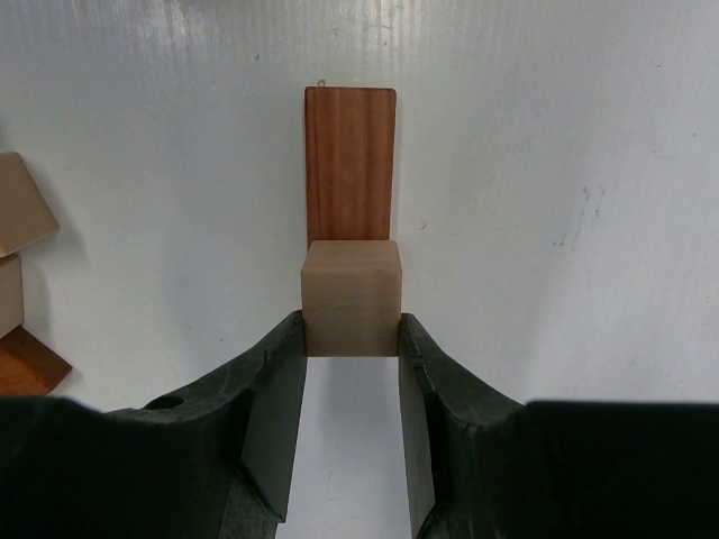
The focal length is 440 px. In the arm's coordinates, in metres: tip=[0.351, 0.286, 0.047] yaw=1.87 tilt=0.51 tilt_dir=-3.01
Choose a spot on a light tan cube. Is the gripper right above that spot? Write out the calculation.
Light tan cube: at (11, 275)
Where the gripper would land: (352, 321)
Offset right in the image ≈ -0.127 m
Offset up in the image ≈ 0.010 m
Image right, in the arm's axes = (cos(yaw), sin(yaw)) = (cos(1.87), sin(1.87)) = (-0.295, 0.956)
Image up, in the arm's axes = (-sin(yaw), cos(yaw)) = (-0.956, -0.295)
Move = offset right × image right + offset up × image up = -0.127 × (-0.295, 0.956) + 0.010 × (-0.956, -0.295) = (0.028, -0.124) m
Target = tip + move = (0.351, 0.286) + (0.028, -0.124) = (0.379, 0.162) m
Distance to move = √(0.028² + (-0.124)²) = 0.127 m
Lined up (within 0.02 m)? 0.127 ≥ 0.02, so no
